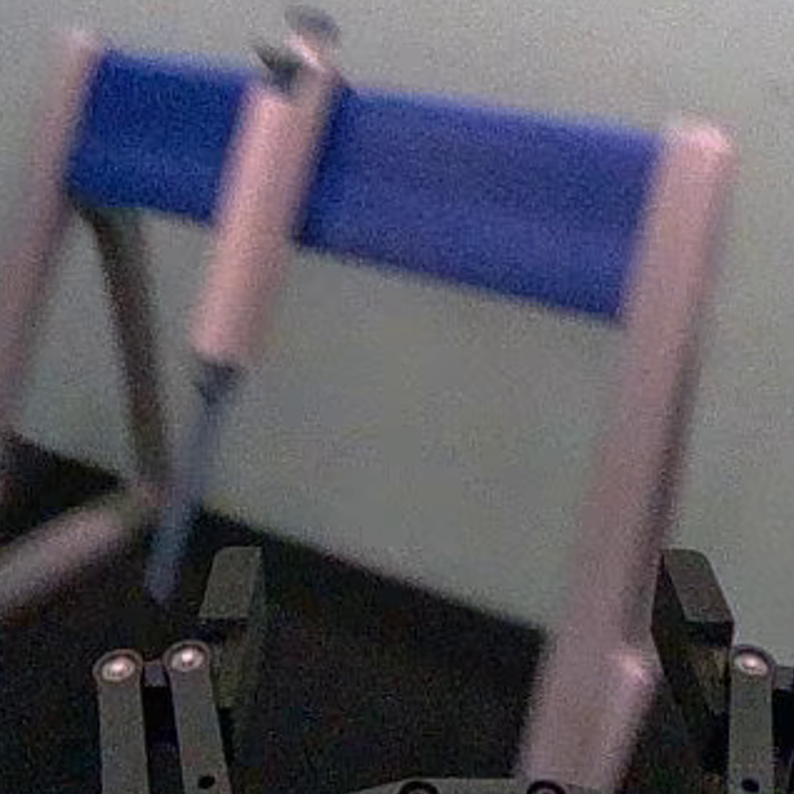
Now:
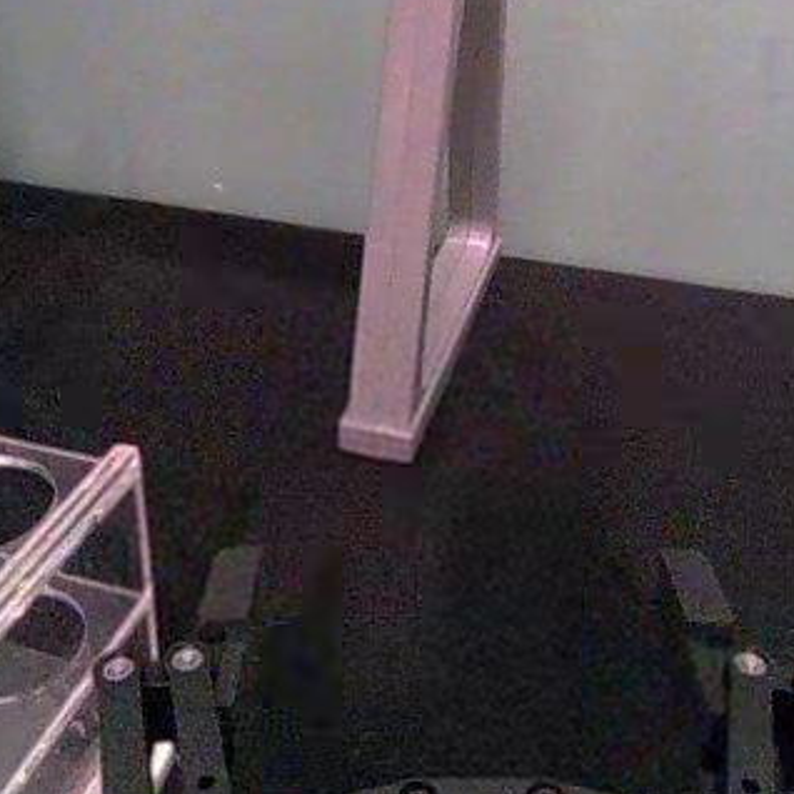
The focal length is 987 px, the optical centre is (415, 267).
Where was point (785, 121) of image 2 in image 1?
out of view
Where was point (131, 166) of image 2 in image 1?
[316, 516]
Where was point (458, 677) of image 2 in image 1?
out of view
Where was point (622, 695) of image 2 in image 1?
out of view
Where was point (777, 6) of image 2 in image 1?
out of view
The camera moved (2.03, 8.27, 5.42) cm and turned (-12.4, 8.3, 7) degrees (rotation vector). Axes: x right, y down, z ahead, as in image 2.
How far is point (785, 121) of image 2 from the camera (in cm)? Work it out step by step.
Match in image 1: out of view, so can't triangulate
Depth ≈ 42.1 cm
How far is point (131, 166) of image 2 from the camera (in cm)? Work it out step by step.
Match in image 1: (316, 516)
Lens distortion: small
Corrected for the turn = (316, 516) rotated by (12.4, -8.3, -7) degrees = (192, 319)
Shift in y = 319 - 166 = 153 px
Pixels from centre = 319 - 267 = 52 px
Depth = (focal length × move down - pixels from centre × move ahead) / shift = (987 × 8.27 - 52 × 5.42) / 153 = (8162.49 - 281.84) / 153 = 7880.65 / 153 = 51.5 cm
